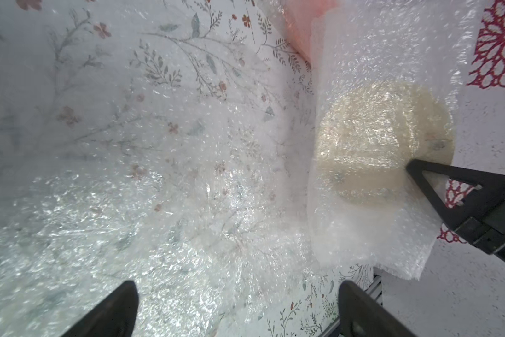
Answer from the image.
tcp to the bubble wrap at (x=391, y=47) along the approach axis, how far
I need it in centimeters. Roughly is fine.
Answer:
~24 centimeters
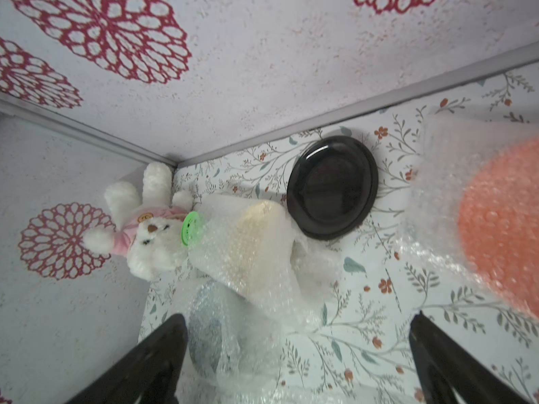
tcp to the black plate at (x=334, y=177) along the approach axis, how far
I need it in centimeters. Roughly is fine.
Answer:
~27 centimeters
